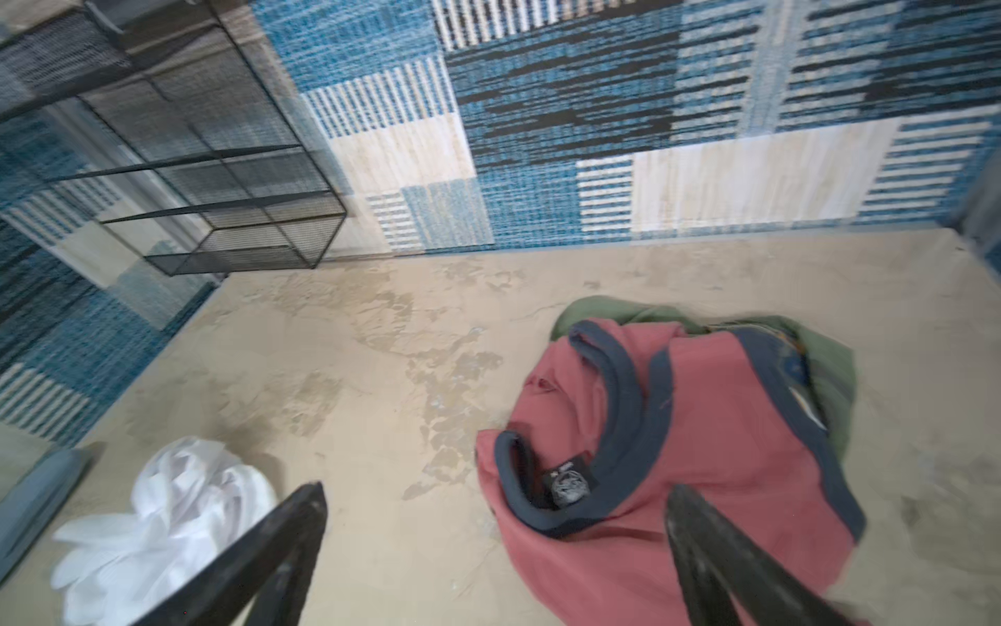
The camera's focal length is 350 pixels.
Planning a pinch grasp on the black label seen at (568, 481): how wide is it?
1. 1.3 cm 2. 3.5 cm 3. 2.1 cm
2
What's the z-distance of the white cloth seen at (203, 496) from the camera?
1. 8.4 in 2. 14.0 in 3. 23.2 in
2
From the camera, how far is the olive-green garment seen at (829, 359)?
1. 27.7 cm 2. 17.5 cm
1
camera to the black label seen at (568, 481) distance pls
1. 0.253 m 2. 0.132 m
1
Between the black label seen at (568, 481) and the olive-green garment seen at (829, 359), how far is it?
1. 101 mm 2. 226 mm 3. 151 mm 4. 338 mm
2
